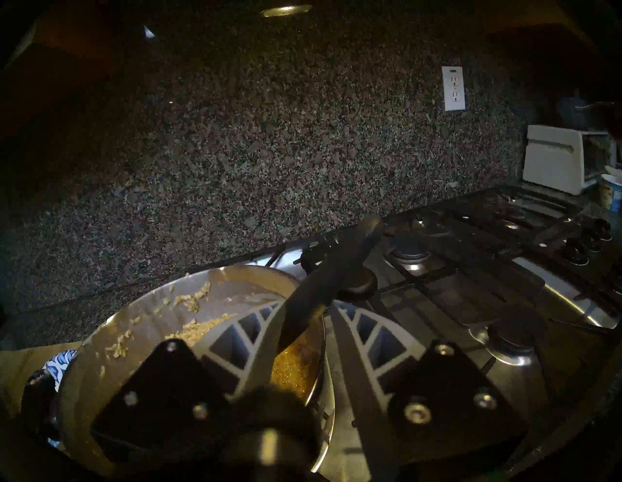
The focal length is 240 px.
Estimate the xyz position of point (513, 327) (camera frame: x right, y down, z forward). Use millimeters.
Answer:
(238, 102, 231)

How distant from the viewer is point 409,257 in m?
0.40

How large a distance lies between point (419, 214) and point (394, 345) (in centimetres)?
50.7

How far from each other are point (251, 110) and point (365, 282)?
1.447ft

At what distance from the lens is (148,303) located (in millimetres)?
217

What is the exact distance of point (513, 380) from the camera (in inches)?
7.84

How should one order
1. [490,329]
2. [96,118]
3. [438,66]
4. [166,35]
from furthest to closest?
1. [438,66]
2. [96,118]
3. [166,35]
4. [490,329]

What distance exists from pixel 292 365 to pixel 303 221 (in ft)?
1.36

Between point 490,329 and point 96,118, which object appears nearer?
point 490,329

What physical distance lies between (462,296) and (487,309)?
3.5cm

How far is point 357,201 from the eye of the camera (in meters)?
0.59

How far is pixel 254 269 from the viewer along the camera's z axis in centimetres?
23.0

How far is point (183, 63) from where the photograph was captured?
40.0 cm

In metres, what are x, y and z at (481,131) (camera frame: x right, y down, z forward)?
(0.492, -0.302, 0.590)

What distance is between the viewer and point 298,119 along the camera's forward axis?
1.606 ft

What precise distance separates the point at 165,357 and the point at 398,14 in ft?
2.31

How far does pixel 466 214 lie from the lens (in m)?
0.47

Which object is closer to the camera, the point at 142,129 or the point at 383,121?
the point at 142,129

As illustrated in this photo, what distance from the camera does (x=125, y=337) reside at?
197 mm

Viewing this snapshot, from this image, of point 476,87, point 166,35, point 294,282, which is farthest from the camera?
point 476,87

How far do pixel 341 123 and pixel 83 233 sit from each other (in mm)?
646

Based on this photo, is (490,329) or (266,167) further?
(266,167)

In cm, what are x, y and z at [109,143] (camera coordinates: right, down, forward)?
(-40.6, -19.6, 42.1)
